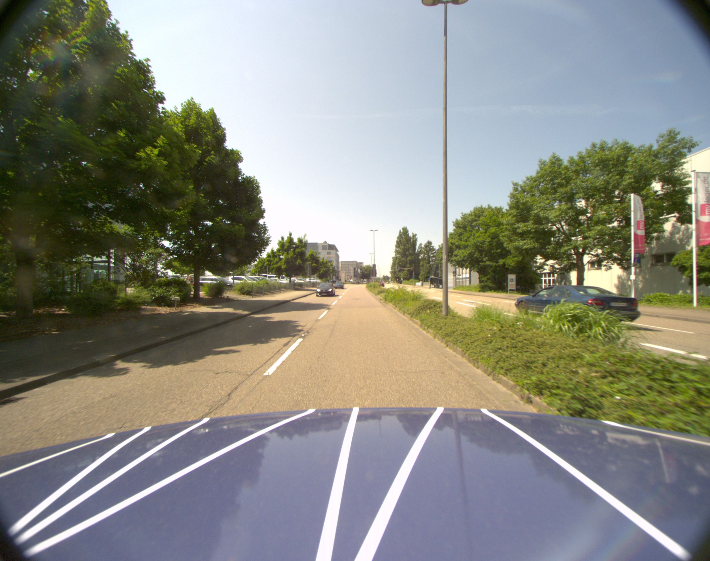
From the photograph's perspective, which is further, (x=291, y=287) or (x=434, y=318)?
(x=291, y=287)

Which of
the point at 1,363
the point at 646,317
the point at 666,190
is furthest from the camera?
the point at 666,190

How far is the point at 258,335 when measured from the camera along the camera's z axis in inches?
315

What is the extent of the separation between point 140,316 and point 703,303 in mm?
28043

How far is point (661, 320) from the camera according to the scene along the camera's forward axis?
6.67m

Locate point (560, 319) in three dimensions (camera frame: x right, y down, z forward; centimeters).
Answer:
(355, 63, 433)

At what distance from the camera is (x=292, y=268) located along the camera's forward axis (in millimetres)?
33682

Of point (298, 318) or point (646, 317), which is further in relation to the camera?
point (298, 318)

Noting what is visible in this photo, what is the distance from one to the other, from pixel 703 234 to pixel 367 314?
18.5m

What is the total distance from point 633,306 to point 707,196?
1377 cm

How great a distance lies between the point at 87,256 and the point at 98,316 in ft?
10.9

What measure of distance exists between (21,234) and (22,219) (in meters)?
1.63

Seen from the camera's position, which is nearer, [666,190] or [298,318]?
[298,318]

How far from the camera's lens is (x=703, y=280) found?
1461 cm

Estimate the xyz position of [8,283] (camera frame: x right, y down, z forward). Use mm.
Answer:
(-12548, 22, 8993)

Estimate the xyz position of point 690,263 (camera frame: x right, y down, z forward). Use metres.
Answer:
(19.65, -1.13, 14.68)

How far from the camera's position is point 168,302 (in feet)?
40.3

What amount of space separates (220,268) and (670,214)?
34091 millimetres

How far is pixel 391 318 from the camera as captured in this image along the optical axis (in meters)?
10.3

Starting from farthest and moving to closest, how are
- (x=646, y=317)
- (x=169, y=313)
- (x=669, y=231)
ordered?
(x=669, y=231) > (x=169, y=313) > (x=646, y=317)

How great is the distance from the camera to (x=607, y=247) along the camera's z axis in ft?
59.7

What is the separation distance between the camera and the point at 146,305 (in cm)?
1091

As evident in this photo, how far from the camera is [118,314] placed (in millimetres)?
10308
